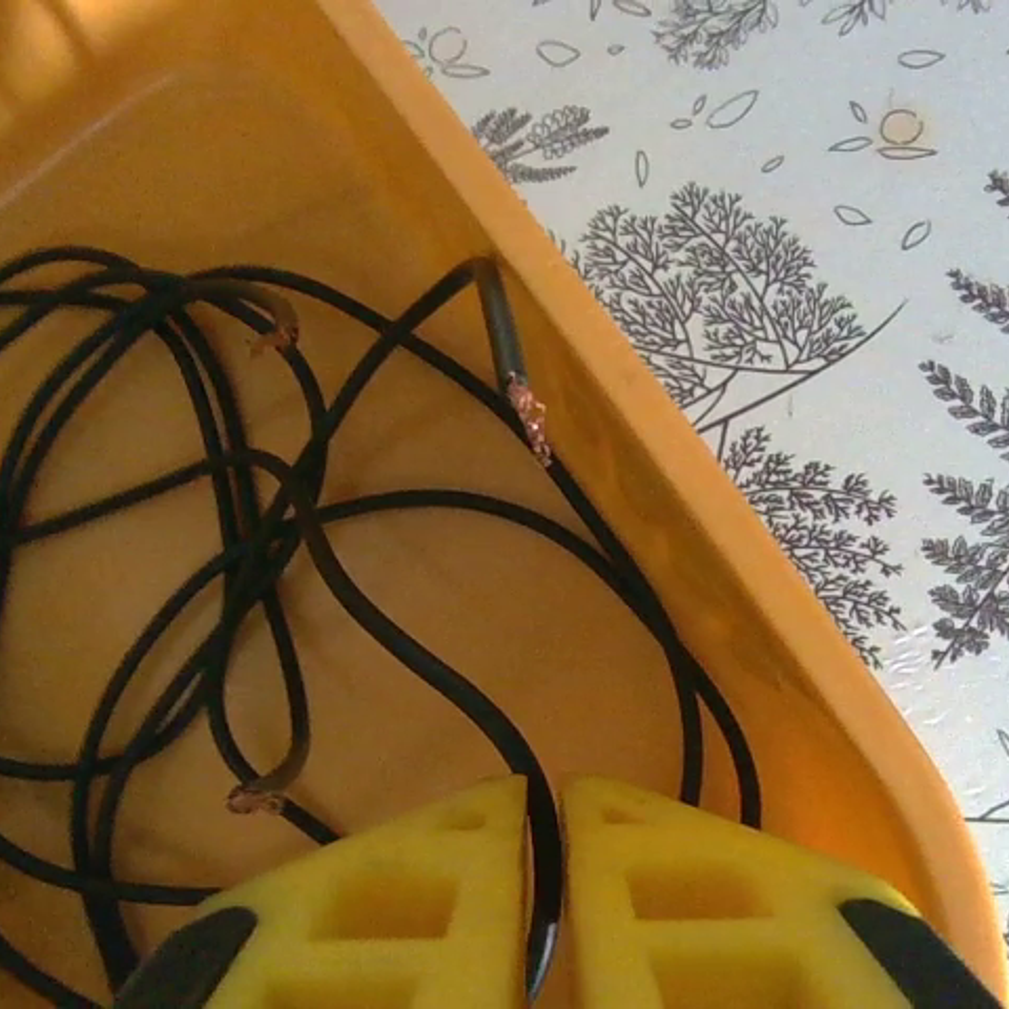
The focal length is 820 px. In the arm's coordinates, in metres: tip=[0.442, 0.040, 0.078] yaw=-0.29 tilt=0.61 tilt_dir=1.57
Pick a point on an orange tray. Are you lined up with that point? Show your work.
Orange tray: pixel (694, 482)
Spot straight below the gripper: (603, 745)
Gap right in the picture ≈ 0.018 m
Gap up in the picture ≈ 0.037 m
Picture right, in the arm's axes = (cos(yaw), sin(yaw)) = (cos(-0.29), sin(-0.29)) = (0.958, -0.286)
Picture up, in the arm's axes = (-sin(yaw), cos(yaw)) = (0.286, 0.958)
Move = gap right × picture right + gap up × picture up = 0.018 × (0.958, -0.286) + 0.037 × (0.286, 0.958) = (0.028, 0.030) m
Target = tip + move = (0.442, 0.040) + (0.028, 0.030) = (0.470, 0.070) m
Distance to move = √(0.028² + 0.030²) = 0.041 m
Lined up (within 0.02 m)? 0.041 ≥ 0.02, so no
